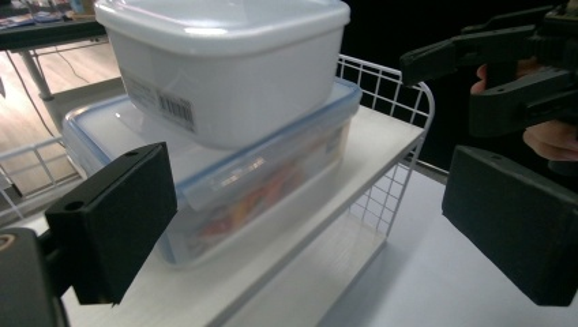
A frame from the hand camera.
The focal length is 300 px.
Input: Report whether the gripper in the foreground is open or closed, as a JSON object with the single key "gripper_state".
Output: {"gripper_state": "open"}
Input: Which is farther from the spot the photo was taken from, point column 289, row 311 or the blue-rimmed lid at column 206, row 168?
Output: point column 289, row 311
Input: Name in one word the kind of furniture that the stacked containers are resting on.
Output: Shelf
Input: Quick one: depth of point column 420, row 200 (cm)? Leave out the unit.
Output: 52.7
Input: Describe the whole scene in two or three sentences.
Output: A white lidded box sits on top of a translucent container with a blue-edged lid, on a white shelf with wire mesh sides. Black gripper fingers frame the foreground on both sides. Another black gripper-like device and part of a person's hand are visible at the upper right, and a table stands in the background at the upper left.
